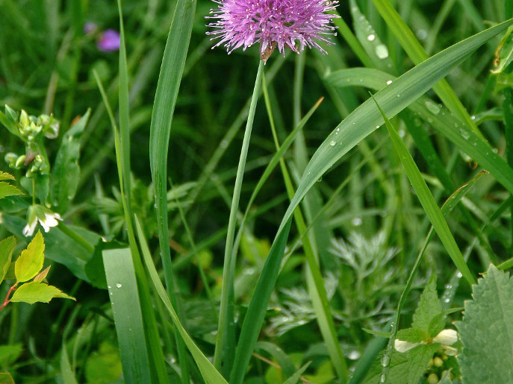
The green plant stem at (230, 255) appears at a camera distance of 34 cm.
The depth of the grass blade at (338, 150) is 33 cm.
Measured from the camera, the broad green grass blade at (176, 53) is 34 cm away.
